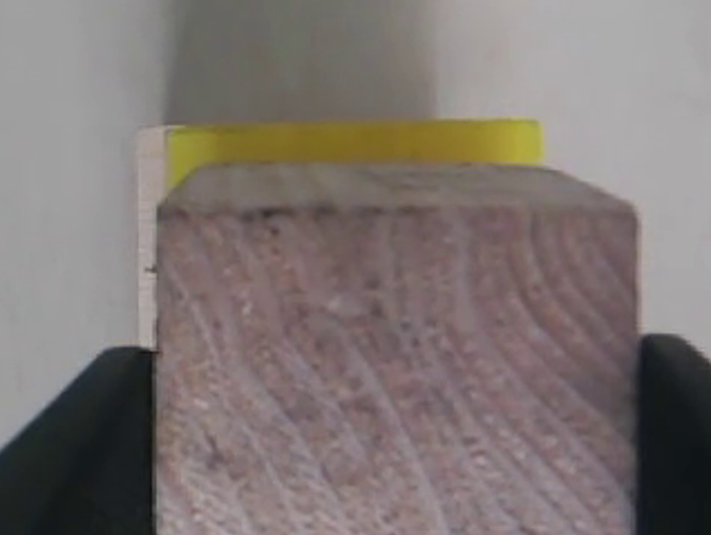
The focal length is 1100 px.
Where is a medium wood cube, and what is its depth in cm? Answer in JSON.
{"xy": [349, 413], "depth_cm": 10.4}
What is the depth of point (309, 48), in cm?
31.7
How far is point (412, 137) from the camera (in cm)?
17.6
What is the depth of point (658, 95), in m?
0.329
